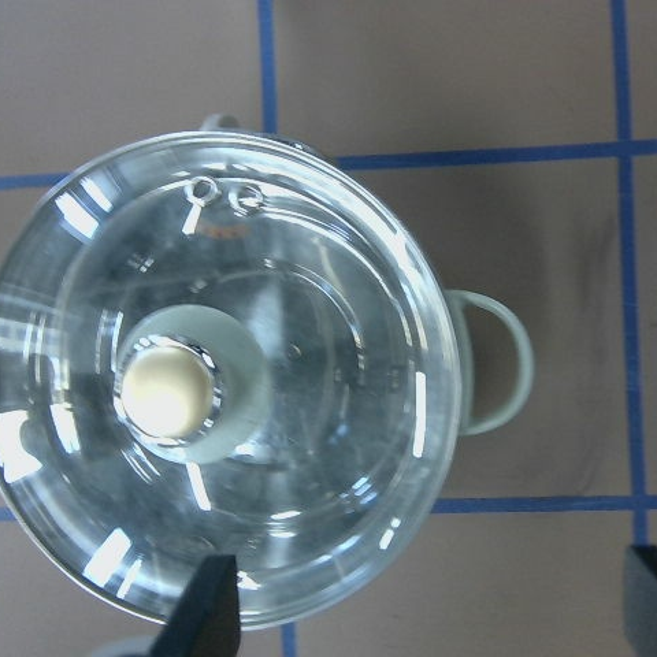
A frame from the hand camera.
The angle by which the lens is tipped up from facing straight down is 9 degrees.
